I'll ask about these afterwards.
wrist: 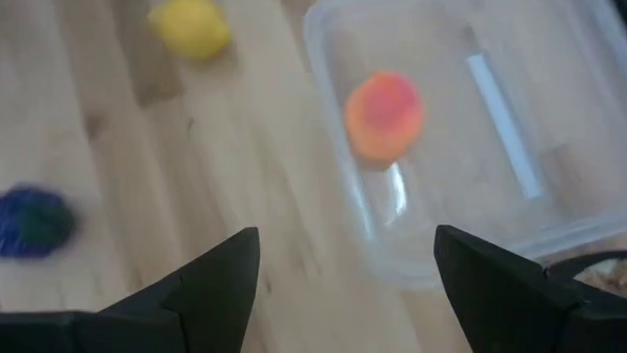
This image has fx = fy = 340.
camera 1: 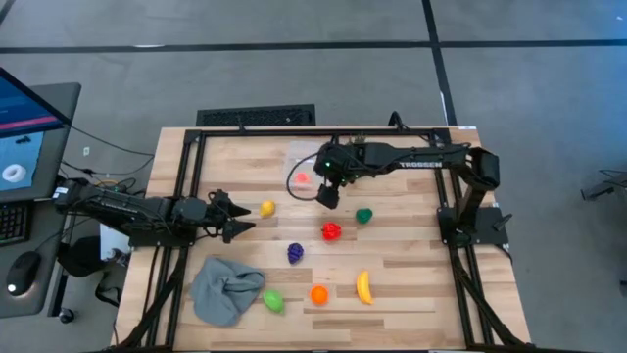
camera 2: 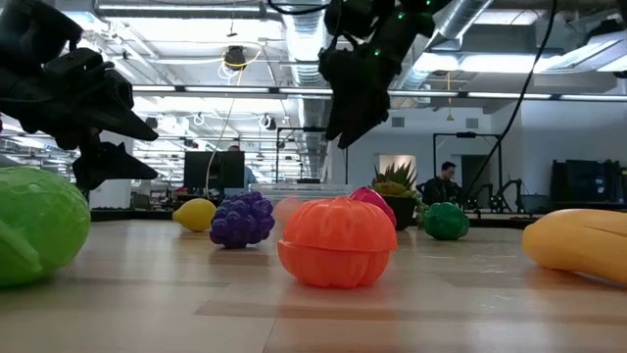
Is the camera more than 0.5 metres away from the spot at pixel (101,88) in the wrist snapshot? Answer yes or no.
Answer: no
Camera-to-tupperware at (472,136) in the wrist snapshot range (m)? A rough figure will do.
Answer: around 0.25 metres
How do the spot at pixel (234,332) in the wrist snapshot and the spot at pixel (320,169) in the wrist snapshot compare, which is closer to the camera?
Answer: the spot at pixel (234,332) in the wrist snapshot
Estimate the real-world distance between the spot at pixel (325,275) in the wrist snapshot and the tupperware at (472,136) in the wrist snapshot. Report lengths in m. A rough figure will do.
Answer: around 0.15 metres
